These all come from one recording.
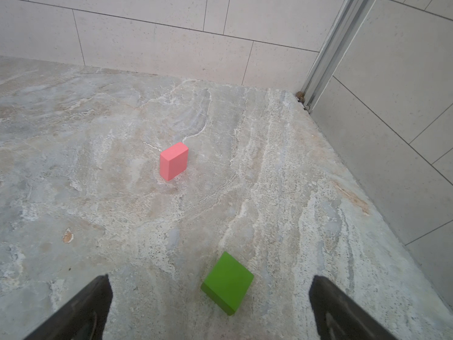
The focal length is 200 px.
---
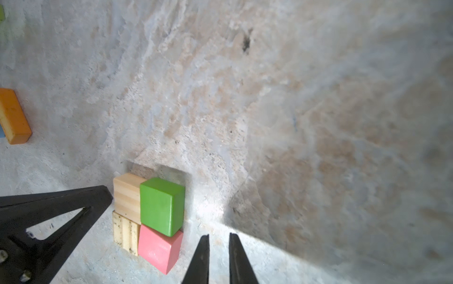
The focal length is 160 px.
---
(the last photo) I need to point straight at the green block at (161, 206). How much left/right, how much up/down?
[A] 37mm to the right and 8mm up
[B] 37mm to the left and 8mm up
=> [B]
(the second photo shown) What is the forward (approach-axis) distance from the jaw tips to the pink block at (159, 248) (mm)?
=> 15mm
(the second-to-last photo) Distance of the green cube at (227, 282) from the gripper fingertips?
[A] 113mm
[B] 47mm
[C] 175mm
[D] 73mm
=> [D]
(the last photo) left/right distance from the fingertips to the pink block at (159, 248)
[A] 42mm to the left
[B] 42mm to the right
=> [A]
